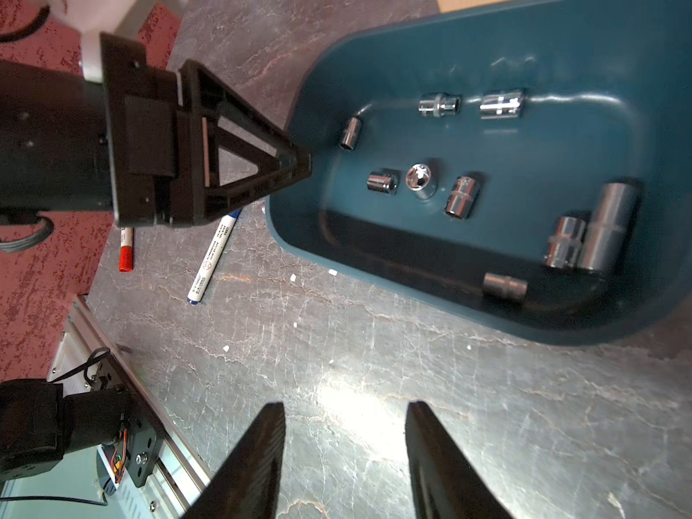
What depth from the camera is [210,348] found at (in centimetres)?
34.2

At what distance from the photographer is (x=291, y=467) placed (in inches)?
10.25

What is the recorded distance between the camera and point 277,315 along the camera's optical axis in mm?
299

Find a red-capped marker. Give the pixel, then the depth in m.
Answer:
(126, 248), 0.477 m

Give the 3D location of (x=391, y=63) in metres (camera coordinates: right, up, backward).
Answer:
(0.036, 0.147, -0.233)

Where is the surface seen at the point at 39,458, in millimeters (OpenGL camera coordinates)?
(-323, -195, -303)

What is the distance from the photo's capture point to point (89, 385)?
471mm

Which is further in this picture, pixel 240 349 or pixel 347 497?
pixel 240 349

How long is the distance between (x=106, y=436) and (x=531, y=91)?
568 millimetres

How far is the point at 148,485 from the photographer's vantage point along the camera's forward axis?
0.351 m

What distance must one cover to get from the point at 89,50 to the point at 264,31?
0.358m

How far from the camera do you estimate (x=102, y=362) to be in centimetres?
45.1

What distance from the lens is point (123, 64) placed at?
0.111m

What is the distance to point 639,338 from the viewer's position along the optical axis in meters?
0.163

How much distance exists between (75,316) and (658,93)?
0.832 m

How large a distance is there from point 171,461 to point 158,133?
37.3cm

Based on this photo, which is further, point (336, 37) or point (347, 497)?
point (336, 37)

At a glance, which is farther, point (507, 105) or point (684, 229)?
point (507, 105)
